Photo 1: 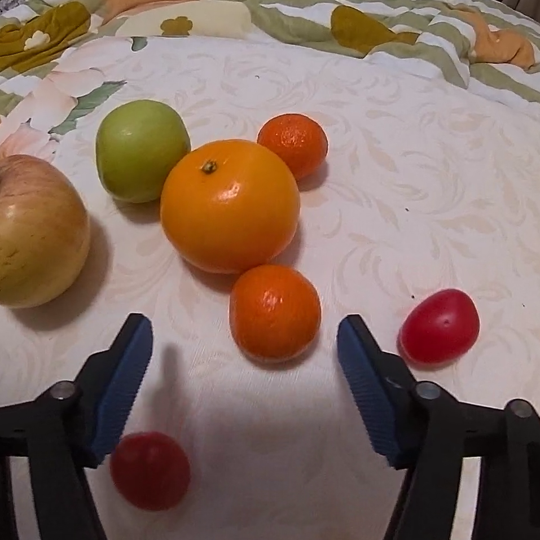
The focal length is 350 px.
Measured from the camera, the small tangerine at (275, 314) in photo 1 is 117 mm away.
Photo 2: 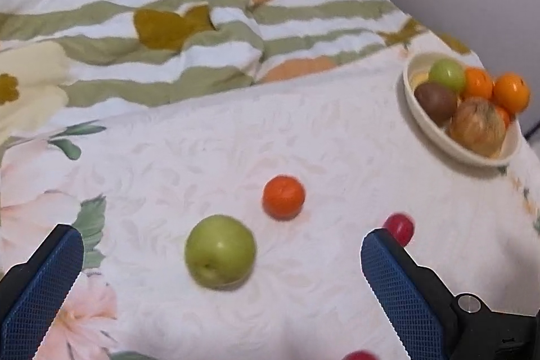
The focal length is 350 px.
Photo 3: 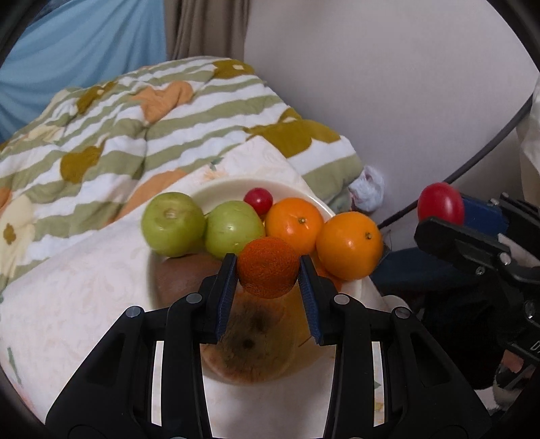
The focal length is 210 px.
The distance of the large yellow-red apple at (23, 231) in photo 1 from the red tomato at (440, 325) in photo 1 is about 166 mm.
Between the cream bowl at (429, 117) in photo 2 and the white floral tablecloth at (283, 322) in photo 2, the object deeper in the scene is the cream bowl.
